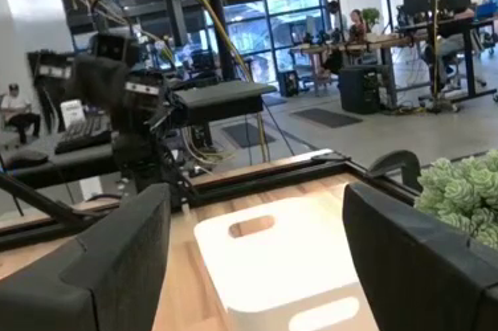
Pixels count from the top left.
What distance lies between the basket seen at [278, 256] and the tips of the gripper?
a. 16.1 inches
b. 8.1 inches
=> a
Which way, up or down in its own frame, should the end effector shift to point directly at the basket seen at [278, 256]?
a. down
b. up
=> a
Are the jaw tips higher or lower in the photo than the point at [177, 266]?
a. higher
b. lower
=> a
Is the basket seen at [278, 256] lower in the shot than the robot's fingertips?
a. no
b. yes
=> b
